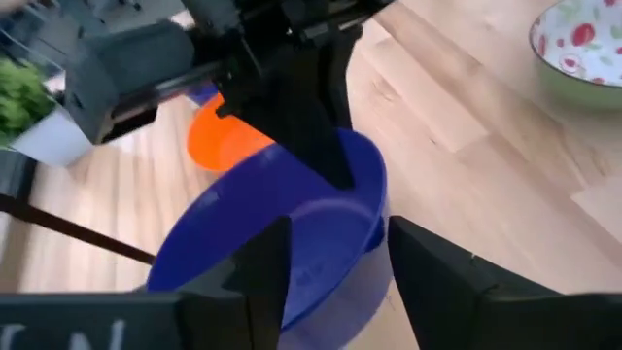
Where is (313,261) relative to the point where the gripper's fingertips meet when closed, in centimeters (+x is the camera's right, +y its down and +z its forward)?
(-1.0, 2.2, 4.8)

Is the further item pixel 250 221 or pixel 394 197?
pixel 394 197

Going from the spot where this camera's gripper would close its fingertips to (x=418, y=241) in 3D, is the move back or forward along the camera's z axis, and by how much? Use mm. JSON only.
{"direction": "back", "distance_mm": 28}

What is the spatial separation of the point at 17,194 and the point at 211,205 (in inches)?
16.32

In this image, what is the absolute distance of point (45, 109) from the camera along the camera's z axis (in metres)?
0.391

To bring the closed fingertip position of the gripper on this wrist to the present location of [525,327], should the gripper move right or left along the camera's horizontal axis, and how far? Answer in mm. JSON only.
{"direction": "right", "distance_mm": 22}

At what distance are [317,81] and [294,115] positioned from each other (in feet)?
0.083

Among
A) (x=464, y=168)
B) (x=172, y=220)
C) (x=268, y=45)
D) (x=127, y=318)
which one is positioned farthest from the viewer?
(x=172, y=220)

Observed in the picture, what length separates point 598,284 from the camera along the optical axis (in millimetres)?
208

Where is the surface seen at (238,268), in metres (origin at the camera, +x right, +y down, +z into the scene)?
(-0.016, 0.020, 0.069)

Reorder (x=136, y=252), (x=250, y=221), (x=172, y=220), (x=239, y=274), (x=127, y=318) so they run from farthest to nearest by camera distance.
1. (x=172, y=220)
2. (x=136, y=252)
3. (x=250, y=221)
4. (x=239, y=274)
5. (x=127, y=318)

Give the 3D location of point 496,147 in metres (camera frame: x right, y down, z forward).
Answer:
(0.164, -0.029, 0.281)

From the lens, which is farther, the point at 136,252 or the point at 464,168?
the point at 464,168

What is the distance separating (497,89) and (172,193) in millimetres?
365

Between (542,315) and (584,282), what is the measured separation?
0.761 ft

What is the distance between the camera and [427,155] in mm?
296

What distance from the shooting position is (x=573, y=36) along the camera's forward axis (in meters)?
0.287

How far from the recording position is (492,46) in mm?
348

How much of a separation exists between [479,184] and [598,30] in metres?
0.180

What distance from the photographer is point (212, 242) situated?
0.170 meters

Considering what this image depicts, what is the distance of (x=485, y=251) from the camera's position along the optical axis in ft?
0.780

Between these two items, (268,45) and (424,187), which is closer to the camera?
(268,45)

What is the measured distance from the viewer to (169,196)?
1.174ft

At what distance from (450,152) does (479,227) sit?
77 mm

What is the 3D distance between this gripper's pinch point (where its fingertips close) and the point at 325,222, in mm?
62

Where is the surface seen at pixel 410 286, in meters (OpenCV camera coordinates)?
(0.027, 0.030, 0.086)

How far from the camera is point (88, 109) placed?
104mm
